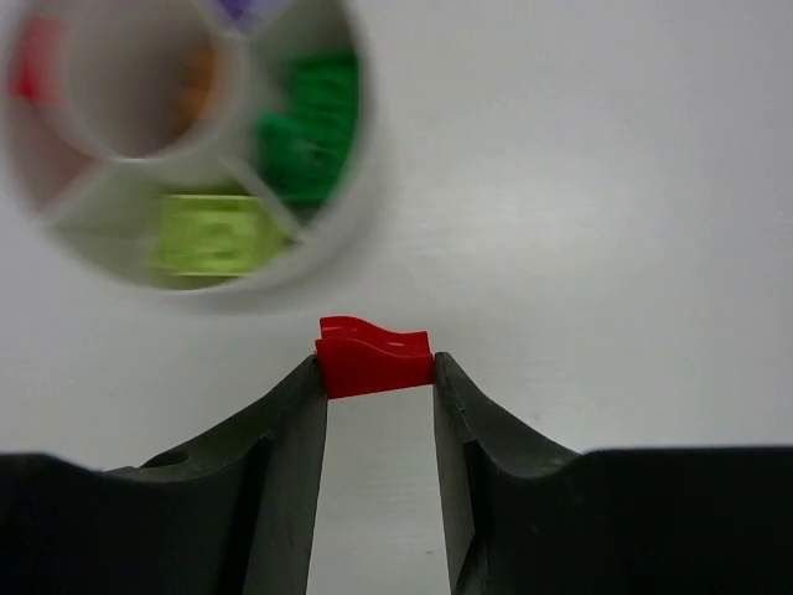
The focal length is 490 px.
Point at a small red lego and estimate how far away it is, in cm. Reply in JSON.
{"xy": [376, 360], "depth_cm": 13.9}
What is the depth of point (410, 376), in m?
0.142
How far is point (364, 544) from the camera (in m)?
0.282
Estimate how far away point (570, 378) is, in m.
0.271
